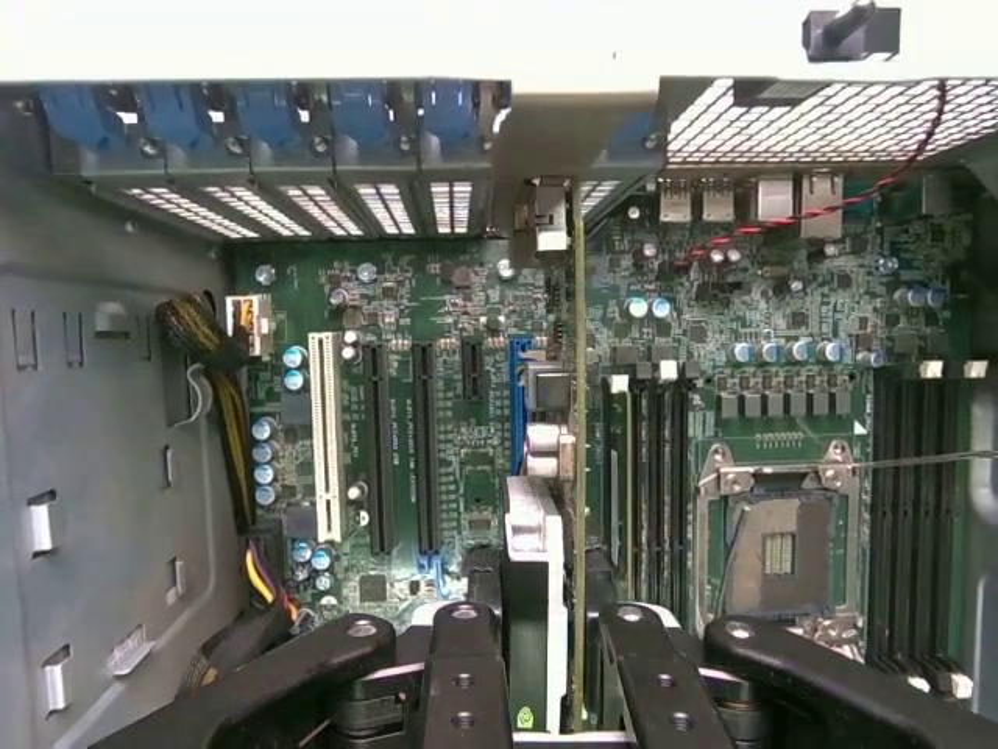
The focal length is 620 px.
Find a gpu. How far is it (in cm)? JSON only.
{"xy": [534, 546], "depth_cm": 12.4}
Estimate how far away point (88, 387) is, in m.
0.16
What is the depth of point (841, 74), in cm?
11.5
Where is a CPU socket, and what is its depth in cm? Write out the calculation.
Pixel: (772, 546)
Endpoints: (695, 536), (858, 533)
Apparent span = sqrt((858 - 695)^2 + (536 - 533)^2) = 163 px
True span ≈ 7.6 cm
Depth = focal length * true span / apparent span = 620 * 7.6 / 163 = 28.9 cm
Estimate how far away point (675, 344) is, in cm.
26.7
